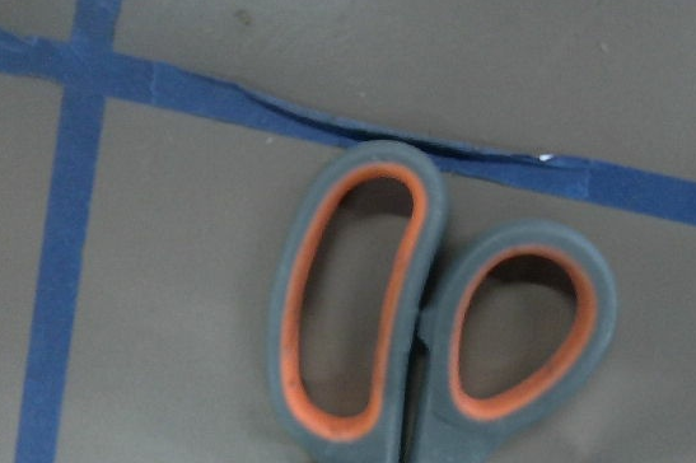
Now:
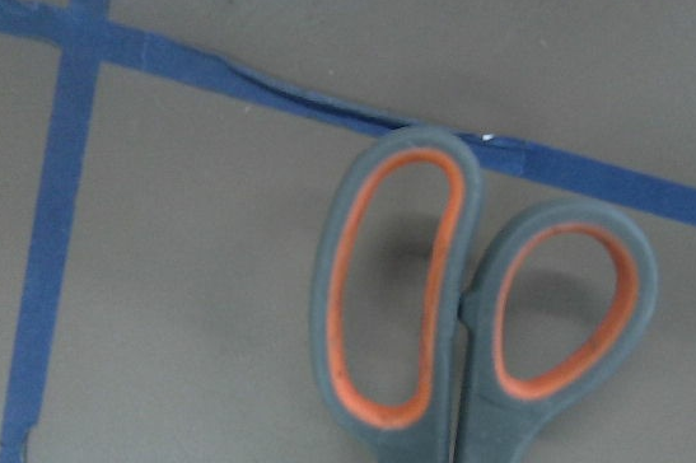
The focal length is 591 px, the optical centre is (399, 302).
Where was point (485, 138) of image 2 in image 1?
[543, 158]
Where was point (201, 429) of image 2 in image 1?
out of view
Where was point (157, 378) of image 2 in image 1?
[177, 448]
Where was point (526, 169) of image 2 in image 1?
[591, 193]
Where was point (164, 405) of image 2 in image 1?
out of view
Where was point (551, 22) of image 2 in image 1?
[614, 23]
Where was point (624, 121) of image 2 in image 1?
out of view
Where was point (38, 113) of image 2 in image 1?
[41, 158]
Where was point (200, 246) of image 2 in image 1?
[221, 297]
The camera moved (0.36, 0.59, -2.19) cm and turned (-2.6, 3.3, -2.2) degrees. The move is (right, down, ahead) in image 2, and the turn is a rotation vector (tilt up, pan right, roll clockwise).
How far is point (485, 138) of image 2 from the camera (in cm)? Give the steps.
Match in image 1: (543, 158)
Lens distortion: small
Without the rotation = (543, 158) rotated by (2.6, -3.3, 2.2) degrees = (515, 136)
Disparity in x = 515 - 485 = 30 px
Pixels from centre = 515 - 399 = 116 px
Depth = (focal length × move right - pixels from centre × move ahead) / disparity = (591 × 0.36 - 116 × (-2.19)) / 30 = (212.76 - (-254.04)) / 30 = 466.8 / 30 = 15.6 cm
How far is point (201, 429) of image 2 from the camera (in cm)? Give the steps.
Match in image 1: out of view, so can't triangulate
Depth ≈ 17.2 cm
